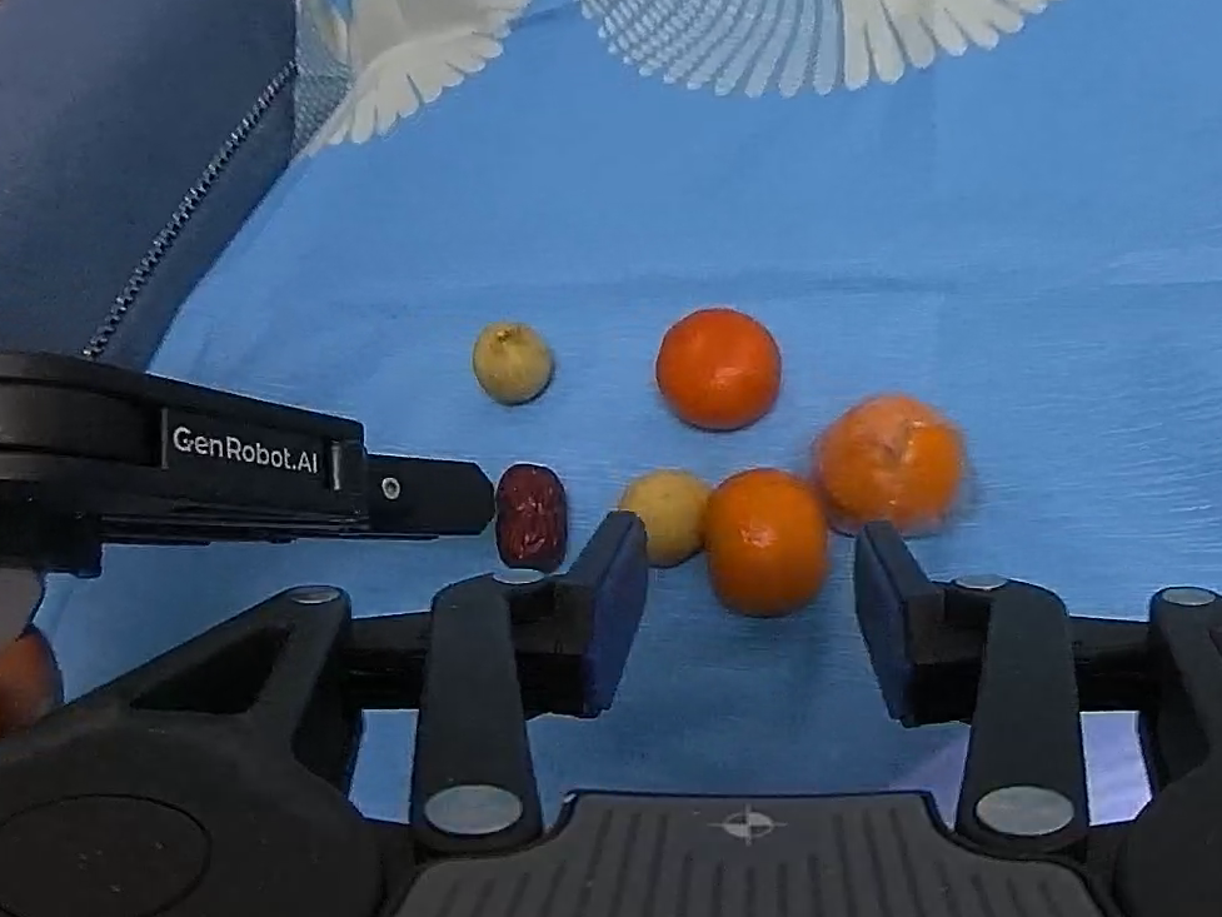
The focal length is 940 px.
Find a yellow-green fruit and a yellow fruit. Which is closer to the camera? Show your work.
Yellow-green fruit: pixel (513, 360), depth ≈ 29.9 cm
Yellow fruit: pixel (669, 517), depth ≈ 24.9 cm
Compare the depths: 24.9 < 29.9
Answer: yellow fruit
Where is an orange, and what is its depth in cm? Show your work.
Pixel: (767, 539)
Edge pixels: (764, 469), (769, 617)
Size in pixels = sqrt((769 - 764)^2 + (617 - 469)^2) = 148 px
True size ≈ 3.8 cm
Distance from the camera = focal length * true size / size in pixels = 940 * 3.8 / 148 = 24.1 cm
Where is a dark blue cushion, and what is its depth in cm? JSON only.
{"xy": [60, 133], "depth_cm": 32.9}
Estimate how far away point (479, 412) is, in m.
0.312
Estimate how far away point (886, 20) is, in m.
0.389
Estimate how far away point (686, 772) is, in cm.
21.5
